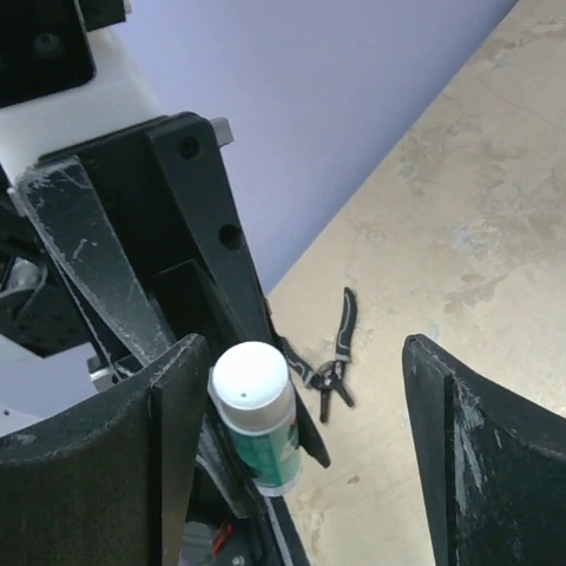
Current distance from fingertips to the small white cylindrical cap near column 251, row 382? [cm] 2.2 centimetres
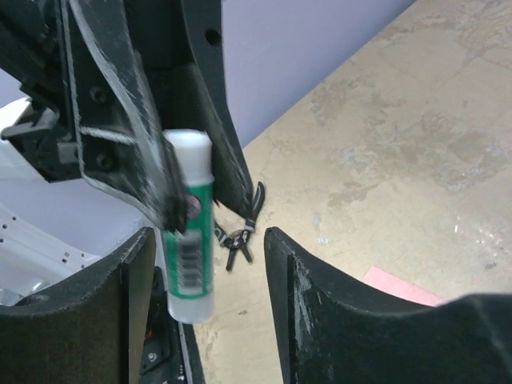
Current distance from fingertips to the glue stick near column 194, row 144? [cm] 5.0 centimetres
